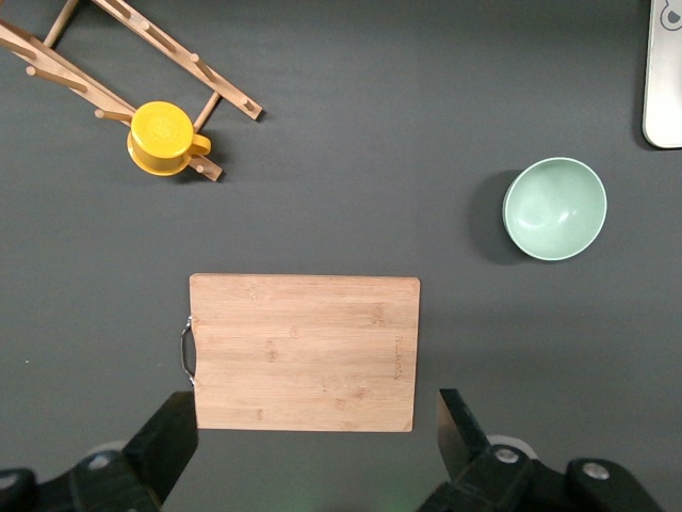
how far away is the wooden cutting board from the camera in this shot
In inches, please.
It's roughly 24.1 in from the lens.

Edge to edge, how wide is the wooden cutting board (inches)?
Close to 12.8 in.

